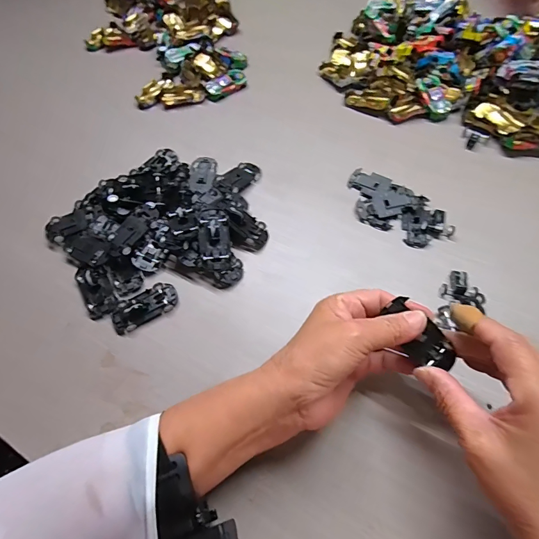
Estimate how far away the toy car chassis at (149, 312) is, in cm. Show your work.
Edges: (112, 324), (176, 290)
Physical span ≈ 7.0 cm
Apparent span = √((176 − 112)² + (324 − 290)²) = 72 px
Focal length ≈ 360 px
Depth = focal length × physical span / apparent span = 360 × 7.0 / 72 = 35.0 cm
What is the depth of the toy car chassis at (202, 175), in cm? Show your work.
Edges: (202, 157), (202, 193)
Physical span ≈ 4.3 cm
Apparent span = 193 − 157 = 36 px
Depth = focal length × physical span / apparent span = 360 × 4.3 / 36 = 43.0 cm
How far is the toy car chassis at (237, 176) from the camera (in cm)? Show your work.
Edges: (220, 187), (256, 165)
Physical span ≈ 5.0 cm
Apparent span = √((256 − 220)² + (187 − 165)²) = 42 px
Depth = focal length × physical span / apparent span = 360 × 5.0 / 42 = 42.9 cm
